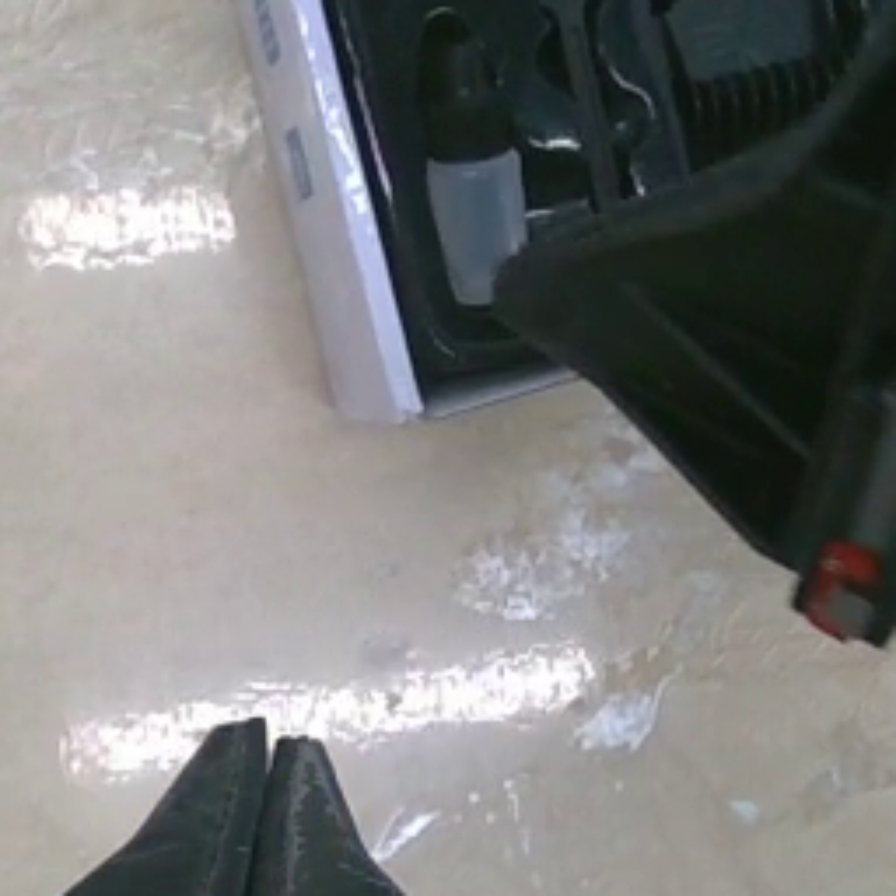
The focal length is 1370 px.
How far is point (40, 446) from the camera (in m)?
0.325
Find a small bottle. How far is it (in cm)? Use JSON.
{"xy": [474, 169], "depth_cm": 28.3}
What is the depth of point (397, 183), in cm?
28.2
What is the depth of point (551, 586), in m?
0.360
